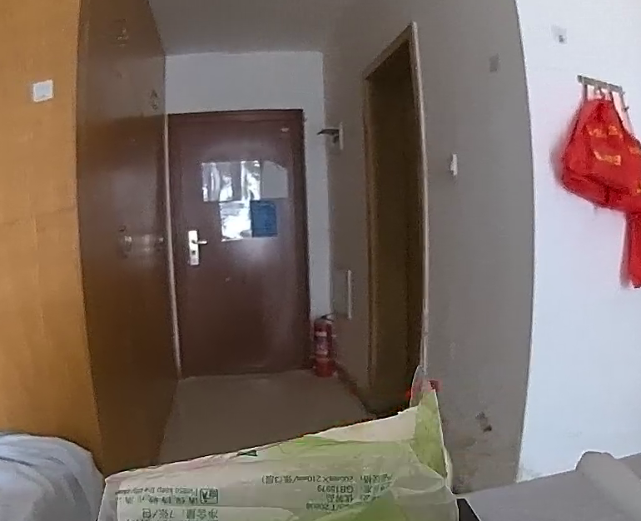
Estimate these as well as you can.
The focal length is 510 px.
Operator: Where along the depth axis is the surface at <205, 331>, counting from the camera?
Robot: The camera is 384.2 centimetres from the surface at <205, 331>.
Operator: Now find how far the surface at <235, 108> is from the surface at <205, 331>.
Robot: I'd say 175.6 centimetres.
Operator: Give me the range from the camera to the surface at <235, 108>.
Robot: Maybe 385.2 centimetres.
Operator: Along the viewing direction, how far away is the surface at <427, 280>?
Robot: Close to 220.9 centimetres.
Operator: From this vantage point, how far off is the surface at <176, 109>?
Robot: 376.3 centimetres or so.
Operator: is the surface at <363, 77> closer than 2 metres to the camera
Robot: no
